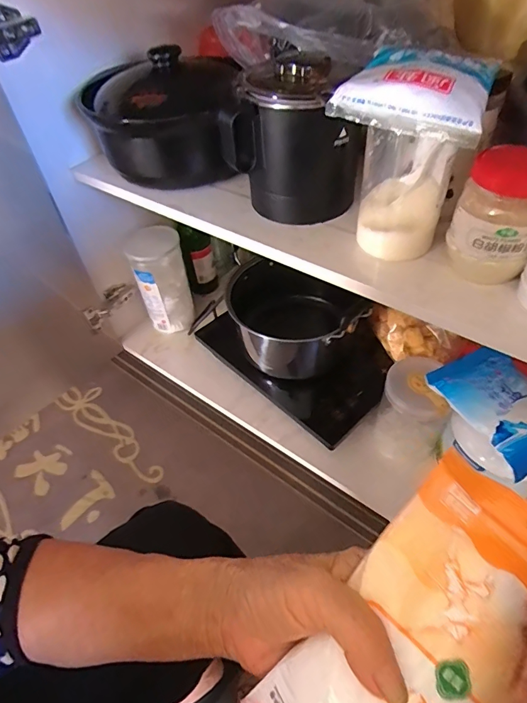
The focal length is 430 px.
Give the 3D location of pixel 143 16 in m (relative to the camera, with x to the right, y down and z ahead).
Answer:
(-0.195, -0.542, 0.692)

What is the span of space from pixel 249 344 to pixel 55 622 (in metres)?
0.507

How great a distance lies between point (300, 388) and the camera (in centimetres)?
76.9

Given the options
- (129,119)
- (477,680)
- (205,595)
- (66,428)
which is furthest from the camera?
(66,428)

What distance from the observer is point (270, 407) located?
0.760m

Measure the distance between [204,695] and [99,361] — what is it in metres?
0.626

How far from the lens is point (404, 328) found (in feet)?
2.364

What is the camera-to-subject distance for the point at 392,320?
72.4 centimetres

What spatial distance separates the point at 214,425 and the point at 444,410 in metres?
0.415

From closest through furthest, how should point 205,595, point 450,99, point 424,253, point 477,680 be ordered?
point 477,680 → point 205,595 → point 450,99 → point 424,253

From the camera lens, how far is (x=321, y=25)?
0.526 m

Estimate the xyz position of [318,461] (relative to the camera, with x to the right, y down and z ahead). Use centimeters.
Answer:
(8.9, 17.9, 69.4)

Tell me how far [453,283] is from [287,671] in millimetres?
374

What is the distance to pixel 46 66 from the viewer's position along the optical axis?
633mm

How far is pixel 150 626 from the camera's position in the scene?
0.794 ft

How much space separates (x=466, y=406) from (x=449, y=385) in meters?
0.034

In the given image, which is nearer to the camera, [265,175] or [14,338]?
[265,175]

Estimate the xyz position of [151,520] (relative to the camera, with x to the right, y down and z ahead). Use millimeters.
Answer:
(-92, 138, 349)

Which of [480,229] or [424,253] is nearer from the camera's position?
[480,229]

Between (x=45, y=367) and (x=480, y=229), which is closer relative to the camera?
(x=480, y=229)

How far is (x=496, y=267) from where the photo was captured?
41.1 centimetres

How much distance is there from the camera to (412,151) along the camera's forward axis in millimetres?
463

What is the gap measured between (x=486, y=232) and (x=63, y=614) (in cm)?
43.4
